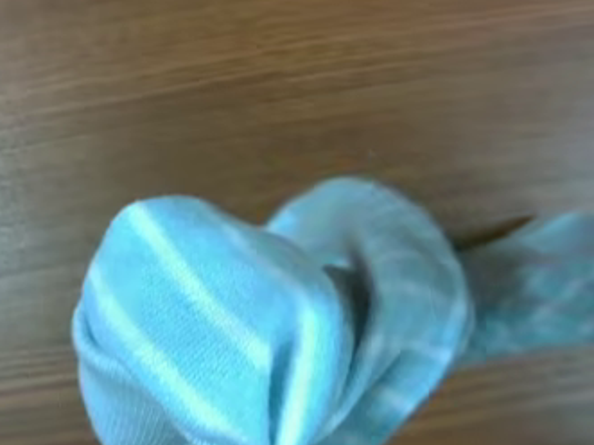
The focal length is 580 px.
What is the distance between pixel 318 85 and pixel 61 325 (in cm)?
18.5

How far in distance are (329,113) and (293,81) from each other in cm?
2.6

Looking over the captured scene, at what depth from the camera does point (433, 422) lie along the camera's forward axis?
12.30 inches

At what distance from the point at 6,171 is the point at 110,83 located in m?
0.071

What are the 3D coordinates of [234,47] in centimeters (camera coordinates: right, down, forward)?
(-3.4, -9.3, 31.1)

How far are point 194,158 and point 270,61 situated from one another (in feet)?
0.214

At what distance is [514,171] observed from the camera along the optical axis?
0.323m

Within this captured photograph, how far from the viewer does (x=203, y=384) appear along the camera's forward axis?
7.6 centimetres

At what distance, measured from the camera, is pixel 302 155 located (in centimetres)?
31.1

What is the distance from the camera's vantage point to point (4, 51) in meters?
0.298

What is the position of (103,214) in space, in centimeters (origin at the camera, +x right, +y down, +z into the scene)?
(-10.2, -0.4, 29.9)

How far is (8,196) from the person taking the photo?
0.294 metres

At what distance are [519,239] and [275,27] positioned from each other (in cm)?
17.1

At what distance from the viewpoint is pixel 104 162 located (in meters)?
0.301

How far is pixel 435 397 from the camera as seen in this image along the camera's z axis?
0.313 m

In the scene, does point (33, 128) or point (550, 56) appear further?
point (550, 56)

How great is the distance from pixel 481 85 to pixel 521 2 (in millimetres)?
51

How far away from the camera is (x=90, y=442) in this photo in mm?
293

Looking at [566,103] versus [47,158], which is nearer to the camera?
[47,158]

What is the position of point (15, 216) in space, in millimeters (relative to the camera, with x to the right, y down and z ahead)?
(-147, -3, 294)
